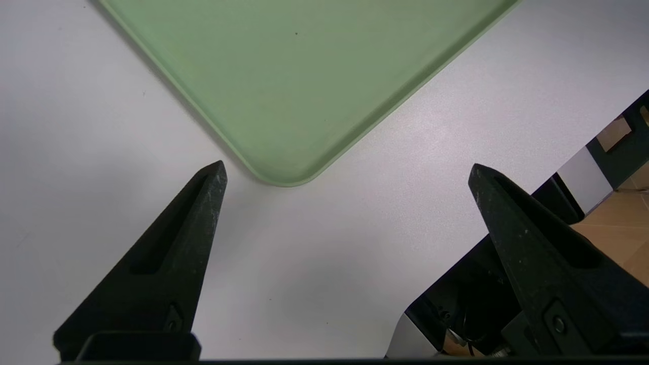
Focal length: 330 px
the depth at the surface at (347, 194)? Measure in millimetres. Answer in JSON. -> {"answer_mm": 259}
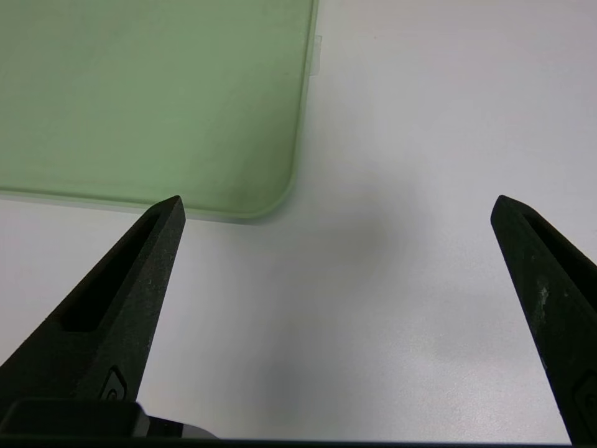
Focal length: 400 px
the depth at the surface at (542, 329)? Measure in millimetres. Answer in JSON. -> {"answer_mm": 90}
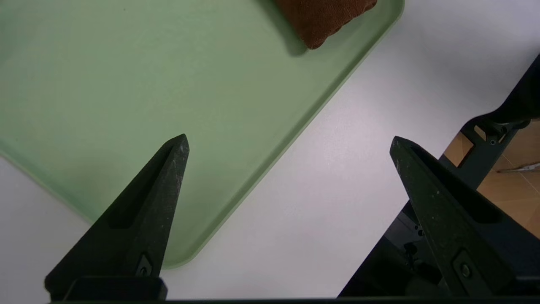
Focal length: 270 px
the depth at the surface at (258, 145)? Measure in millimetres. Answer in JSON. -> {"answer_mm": 266}
